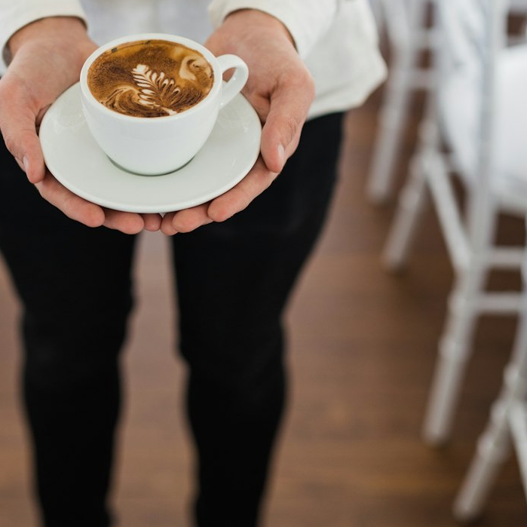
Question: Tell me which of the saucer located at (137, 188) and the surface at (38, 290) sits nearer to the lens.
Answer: The saucer located at (137, 188) is in front.

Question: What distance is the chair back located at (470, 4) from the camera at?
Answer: The camera is 1.65 m from the chair back located at (470, 4).

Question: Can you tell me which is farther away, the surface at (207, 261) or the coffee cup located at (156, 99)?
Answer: My answer is the surface at (207, 261).

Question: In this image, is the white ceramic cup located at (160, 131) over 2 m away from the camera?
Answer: Nope

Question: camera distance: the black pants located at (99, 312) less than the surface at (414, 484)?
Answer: Yep

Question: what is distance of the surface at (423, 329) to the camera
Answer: Roughly 1.98 m.

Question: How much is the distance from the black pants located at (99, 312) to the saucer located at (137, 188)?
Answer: Approximately 0.34 m.

